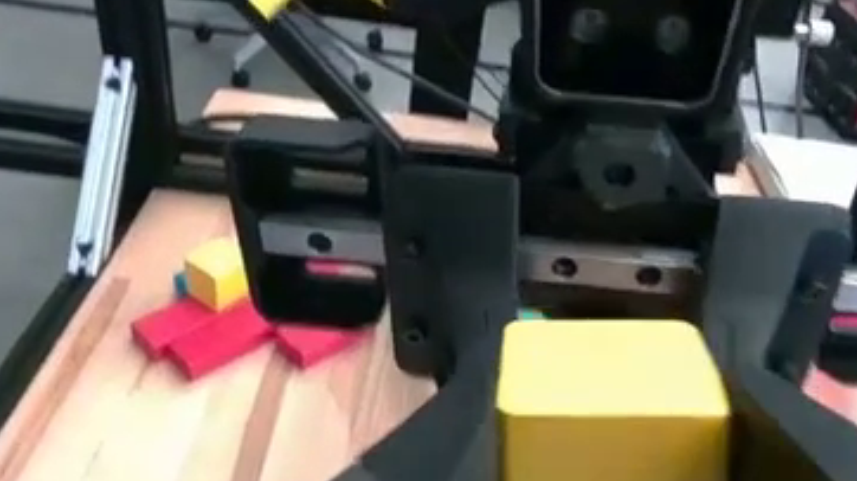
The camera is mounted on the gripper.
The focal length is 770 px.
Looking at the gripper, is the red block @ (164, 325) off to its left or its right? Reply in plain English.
Relative to my fingers, the red block @ (164, 325) is on my left.
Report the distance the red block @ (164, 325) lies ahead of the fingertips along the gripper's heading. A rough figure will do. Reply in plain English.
Along where the gripper points, the separation between its tips and the red block @ (164, 325) is 0.33 m.
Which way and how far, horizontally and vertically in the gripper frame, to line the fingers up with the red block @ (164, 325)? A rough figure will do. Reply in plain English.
To center the red block @ (164, 325) on the tool axis, the gripper moves 0.23 m to the left and 0.14 m down.
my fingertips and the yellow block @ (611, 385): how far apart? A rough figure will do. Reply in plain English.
The gap between the jaw tips and the yellow block @ (611, 385) is about 0.01 m.
